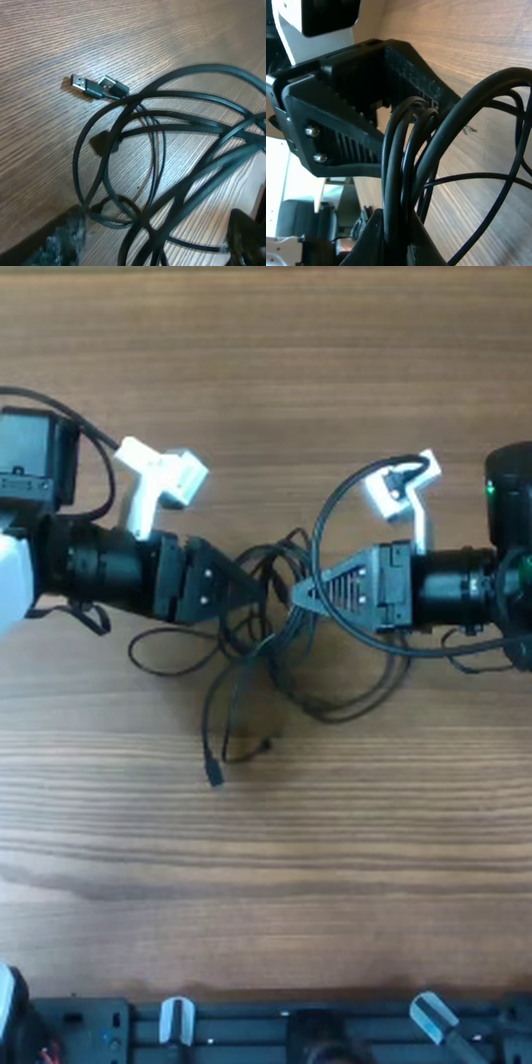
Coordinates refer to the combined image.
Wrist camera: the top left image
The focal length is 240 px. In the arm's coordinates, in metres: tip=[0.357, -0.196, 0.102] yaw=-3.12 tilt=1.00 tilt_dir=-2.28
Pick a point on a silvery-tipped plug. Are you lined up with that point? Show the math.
Silvery-tipped plug: at (89, 86)
Spot straight below the gripper: (41, 202)
Offset right in the image ≈ 0.027 m
Offset up in the image ≈ 0.099 m
Image right, in the arm's axes = (cos(yaw), sin(yaw)) = (cos(-3.12), sin(-3.12)) = (-1.000, -0.022)
Image up, in the arm's axes = (-sin(yaw), cos(yaw)) = (0.022, -1.000)
Move = offset right × image right + offset up × image up = 0.027 × (-1.000, -0.022) + 0.099 × (0.022, -1.000) = (-0.025, -0.100) m
Target = tip + move = (0.357, -0.196) + (-0.025, -0.100) = (0.332, -0.296) m
Length of the move = √((-0.025)² + (-0.100)²) = 0.103 m
Lined up (within 0.02 m)? 0.103 ≥ 0.02, so no
